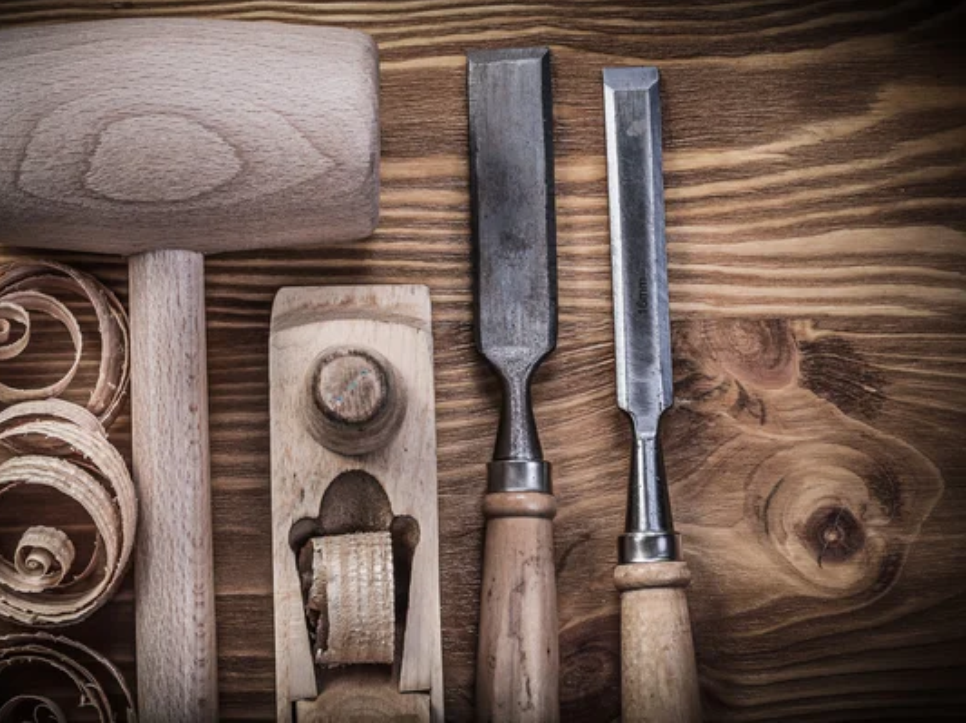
The chisel steel blade at pixel (511, 227) is how far from the camera?
A: 20.9 inches
B: 10.2 inches
C: 42.8 inches
D: 5.0 inches
A
Is the breadth of the chisel steel blade at pixel (511, 227) smaller than 2 inches?
A: Yes
B: No
A
How far is the curled wood shaving at pixel (40, 544) from me, looking through this camera?
A: 20.2 inches
B: 37.1 inches
C: 68.3 inches
A
Let me know the length of the chisel steel blade at pixel (511, 227).
A: 4.5 inches
B: 15.0 inches
C: 27.4 inches
D: 8.2 inches
A
